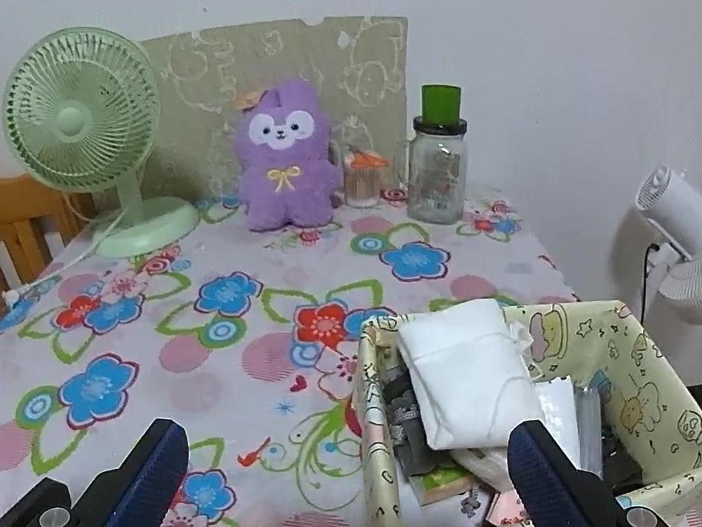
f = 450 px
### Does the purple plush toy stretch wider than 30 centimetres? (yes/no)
no

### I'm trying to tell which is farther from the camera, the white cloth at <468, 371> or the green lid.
the green lid

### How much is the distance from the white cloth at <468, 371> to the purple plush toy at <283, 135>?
46.3 centimetres

